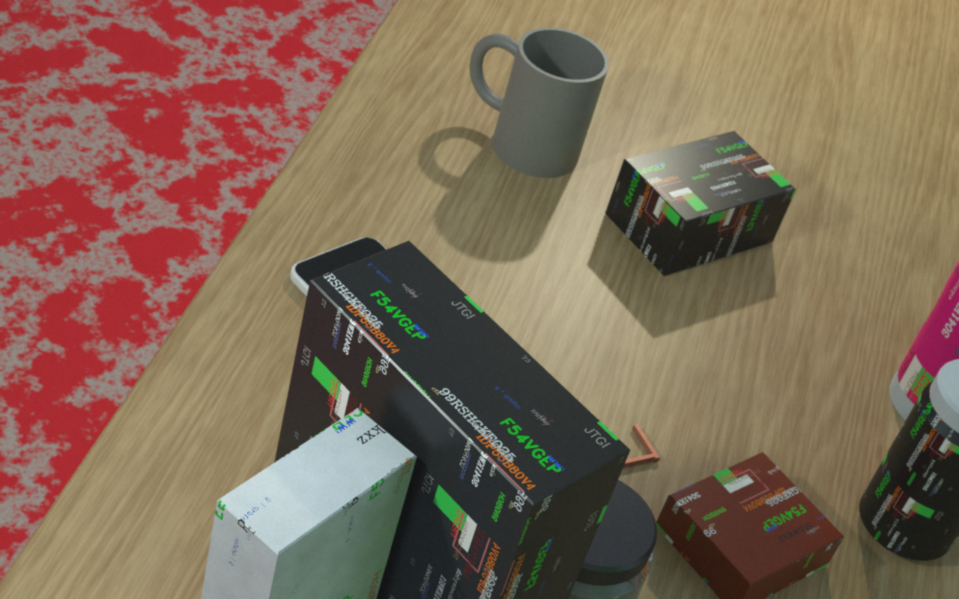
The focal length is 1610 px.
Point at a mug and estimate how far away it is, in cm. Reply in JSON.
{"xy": [542, 99], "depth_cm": 113.5}
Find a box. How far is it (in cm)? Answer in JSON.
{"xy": [465, 427], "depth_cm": 69.9}
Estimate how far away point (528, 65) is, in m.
1.127
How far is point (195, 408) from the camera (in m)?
0.944
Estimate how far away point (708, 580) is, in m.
0.927
